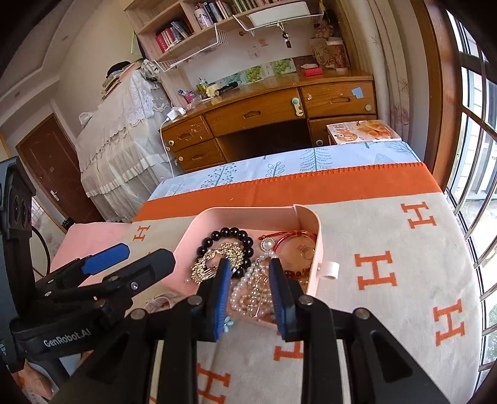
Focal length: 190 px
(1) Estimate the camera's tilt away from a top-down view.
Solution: 52°
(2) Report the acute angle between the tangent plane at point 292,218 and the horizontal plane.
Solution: 88°
